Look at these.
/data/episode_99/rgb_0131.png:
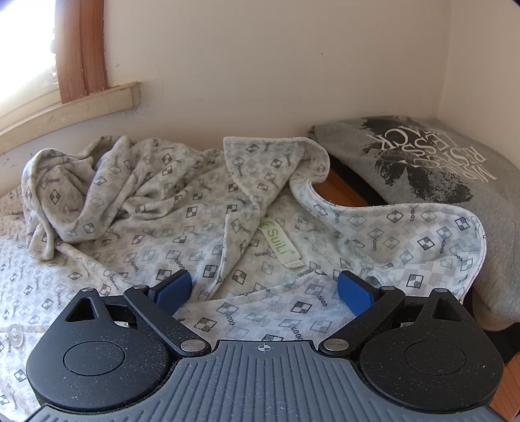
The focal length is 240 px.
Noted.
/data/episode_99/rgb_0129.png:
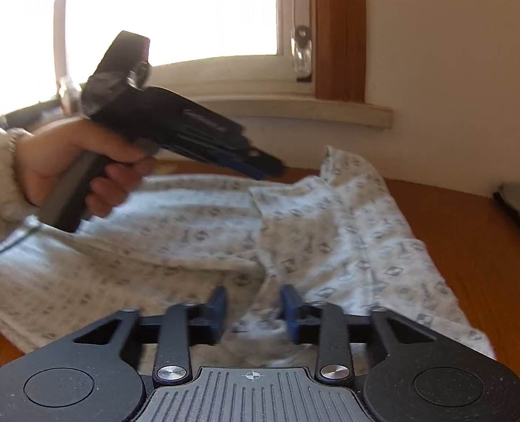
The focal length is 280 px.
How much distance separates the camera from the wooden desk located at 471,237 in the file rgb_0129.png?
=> About 27.5cm from the camera.
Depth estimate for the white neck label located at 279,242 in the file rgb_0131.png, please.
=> The camera is 21.3cm from the white neck label located at 279,242 in the file rgb_0131.png.
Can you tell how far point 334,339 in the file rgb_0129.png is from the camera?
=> Maybe 7.0cm.
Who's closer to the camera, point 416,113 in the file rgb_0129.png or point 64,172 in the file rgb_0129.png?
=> The nearer one is point 64,172 in the file rgb_0129.png.
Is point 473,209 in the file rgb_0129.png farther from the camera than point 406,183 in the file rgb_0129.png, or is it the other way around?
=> Point 406,183 in the file rgb_0129.png is further away.
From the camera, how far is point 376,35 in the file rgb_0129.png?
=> About 35.8cm.
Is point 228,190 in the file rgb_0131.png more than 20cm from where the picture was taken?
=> Yes.
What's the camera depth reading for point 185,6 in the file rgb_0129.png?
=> 43.9cm.
